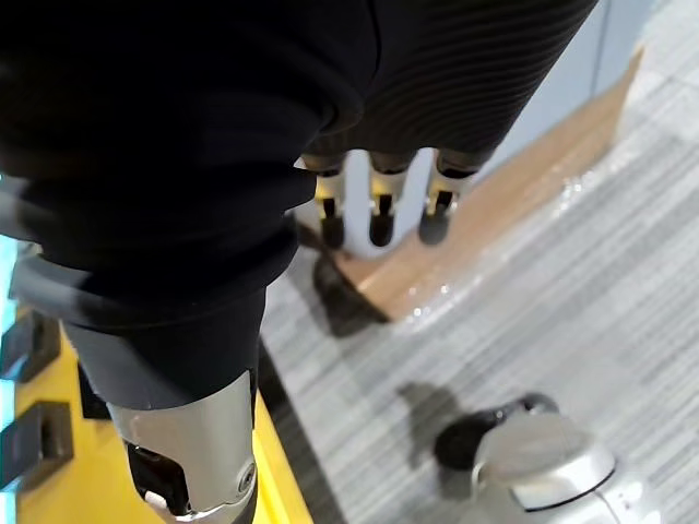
Say the depth of the point at 186,384. Give it in metres.

0.069

What's the camera depth reading for the point at 567,463? Give it in metres.

0.207

Estimate depth: the grey carpet floor near 545,328. Give it in metres.

0.536

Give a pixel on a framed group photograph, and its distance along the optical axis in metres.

not in the image

